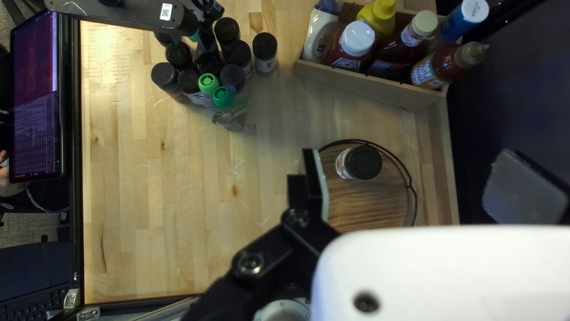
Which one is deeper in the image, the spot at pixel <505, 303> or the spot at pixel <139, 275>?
spot at pixel <139, 275>
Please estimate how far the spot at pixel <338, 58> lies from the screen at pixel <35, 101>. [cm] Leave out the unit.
63.3
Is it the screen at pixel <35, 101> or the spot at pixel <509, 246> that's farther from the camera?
screen at pixel <35, 101>
